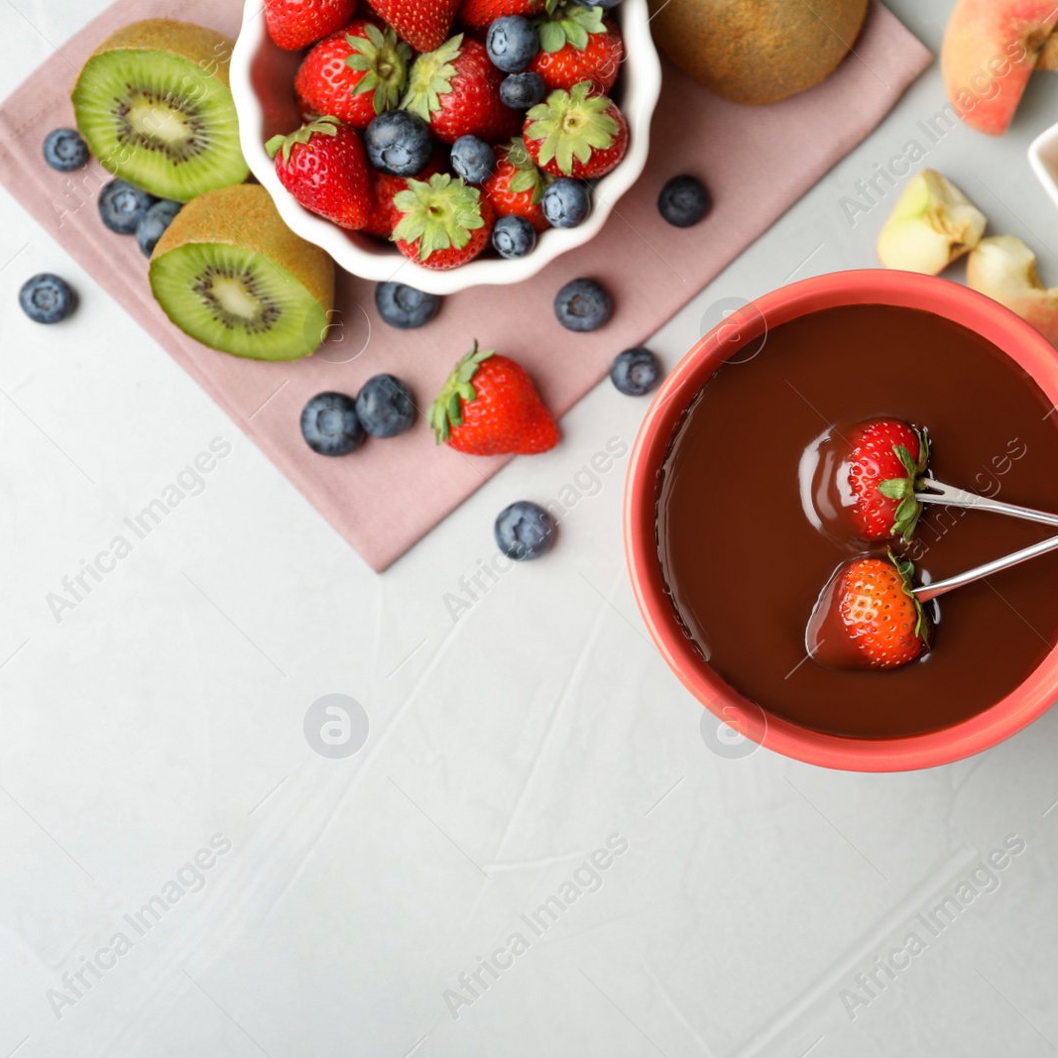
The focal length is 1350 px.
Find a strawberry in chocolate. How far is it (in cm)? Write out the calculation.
Location: (866, 481)
Endpoints: (817, 526), (924, 430)
Size in pixels = √((924 − 817)² + (526 − 430)²) = 144 px
Physical size ≈ 3.5 cm
Distance from the camera = focal length × physical size / size in pixels = 1350 × 3.5 / 144 = 32.8 cm
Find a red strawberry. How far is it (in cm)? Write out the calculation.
Location: (492, 408)
Endpoints: (444, 386), (556, 439)
Size in pixels = √((556 − 444)² + (439 − 386)²) = 124 px
Physical size ≈ 3.7 cm
Distance from the camera = focal length × physical size / size in pixels = 1350 × 3.7 / 124 = 40.3 cm
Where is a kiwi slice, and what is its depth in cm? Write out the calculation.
Location: (242, 277)
Endpoints: (173, 224), (323, 338)
Size in pixels = √((323 − 173)² + (338 − 224)²) = 188 px
Physical size ≈ 5.6 cm
Distance from the camera = focal length × physical size / size in pixels = 1350 × 5.6 / 188 = 40.2 cm
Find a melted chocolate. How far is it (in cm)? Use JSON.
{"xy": [788, 554], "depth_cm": 34.0}
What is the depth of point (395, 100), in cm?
37.8
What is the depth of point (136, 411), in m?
0.439
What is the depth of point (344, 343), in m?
0.424
